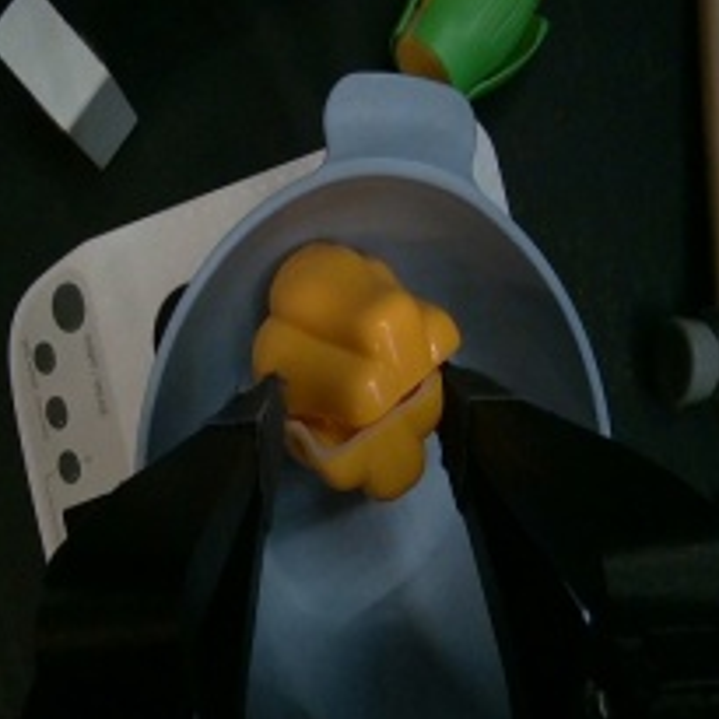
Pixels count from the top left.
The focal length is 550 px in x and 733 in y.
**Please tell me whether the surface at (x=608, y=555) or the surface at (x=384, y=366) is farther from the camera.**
the surface at (x=384, y=366)

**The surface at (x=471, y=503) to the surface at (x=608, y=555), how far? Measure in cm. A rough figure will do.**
about 5 cm

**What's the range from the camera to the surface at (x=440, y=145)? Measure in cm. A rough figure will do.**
about 14 cm

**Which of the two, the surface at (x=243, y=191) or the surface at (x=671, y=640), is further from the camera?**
the surface at (x=243, y=191)

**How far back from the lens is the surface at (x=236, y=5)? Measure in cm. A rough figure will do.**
about 21 cm

